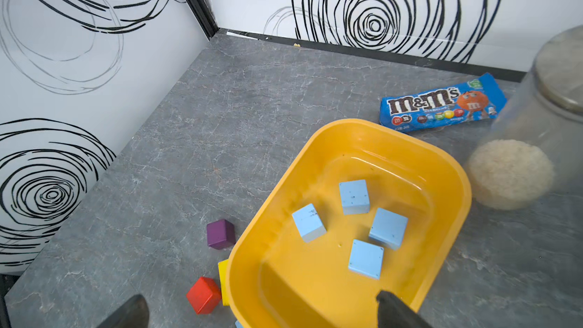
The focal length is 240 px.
**Turn the image a quarter turn counterclockwise. Which of the candy packet near x=471, y=101 or the blue cube near x=351, y=189 would then be further left? Answer in JSON.**
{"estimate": "the candy packet"}

**Printing this photo line by line beginning at the top, would the blue block near x=365, y=259 start printing later than the blue cube near x=351, y=189? Answer in JSON.**
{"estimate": "yes"}

**With y growing downward, would a filter keeping objects whose y is greater than the y of the candy packet near x=471, y=101 keep the blue block near x=365, y=259? Answer in JSON.**
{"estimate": "yes"}

**Is 'go left' good advice for getting the gripper to the candy packet near x=471, y=101, judging by the camera view? Answer in JSON.**
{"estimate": "no"}

**Would the claim 'the blue cube near x=351, y=189 sits to the left of the candy packet near x=471, y=101 from the camera's view' be a mistake? Answer in JSON.**
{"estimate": "no"}

